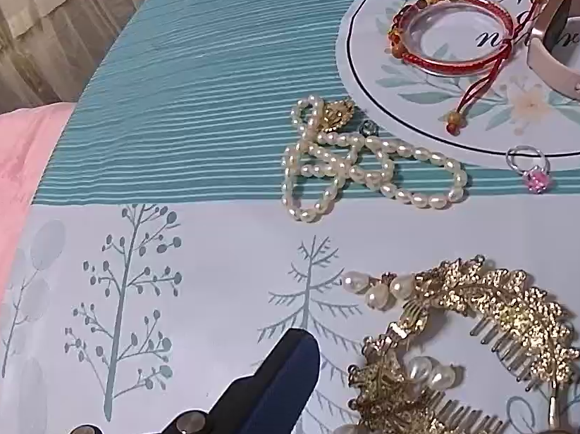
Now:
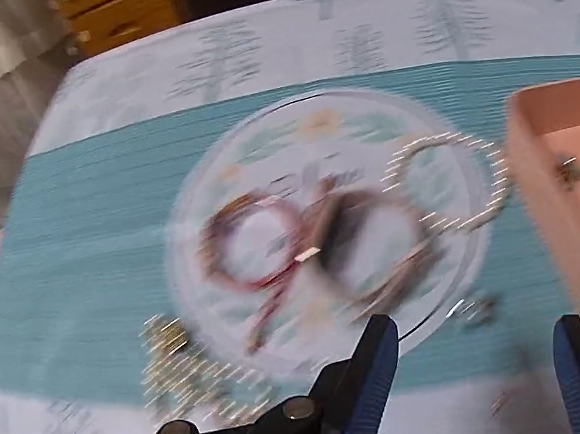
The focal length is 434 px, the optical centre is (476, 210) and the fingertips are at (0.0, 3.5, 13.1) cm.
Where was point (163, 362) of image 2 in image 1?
[314, 144]
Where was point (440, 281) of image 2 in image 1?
out of view
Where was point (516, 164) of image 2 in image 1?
out of view
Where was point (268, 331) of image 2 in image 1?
[471, 114]
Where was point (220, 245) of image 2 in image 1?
[413, 33]
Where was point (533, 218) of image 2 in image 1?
out of view
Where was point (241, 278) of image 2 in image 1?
[440, 62]
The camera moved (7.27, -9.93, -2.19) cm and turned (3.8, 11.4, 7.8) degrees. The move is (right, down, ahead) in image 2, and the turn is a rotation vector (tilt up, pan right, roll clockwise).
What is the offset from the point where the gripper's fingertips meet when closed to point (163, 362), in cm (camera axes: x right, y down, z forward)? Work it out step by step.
Same point in image 1: (314, 144)
Lens distortion: too large to triangulate
Depth by eye ~ 20.3 cm
Right of the camera ~ -19.3 cm
Down from the camera ~ 9.4 cm
From the fingertips = (right, down, depth) - fingertips = (-19.3, 9.4, 20.3) - (0.0, 3.5, 13.1) = (-19.3, 5.9, 7.2) cm
If I closed now, would that point be between the fingertips? no
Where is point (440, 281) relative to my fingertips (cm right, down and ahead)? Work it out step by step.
Same point in image 1: out of view, so can't triangulate
Depth by eye ~ 24.7 cm
Right of the camera = (x - centre x) * depth / focal length = (440 - 476) * 24.7 / 434 = -2.0 cm
Down from the camera = (y - centre y) * depth / focal length = (281 - 210) * 24.7 / 434 = 4.0 cm
From the fingertips = (right, down, depth) - fingertips = (-2.0, 4.0, 24.7) - (0.0, 3.5, 13.1) = (-2.0, 0.5, 11.6) cm
If I closed now, would that point be between the fingertips? no
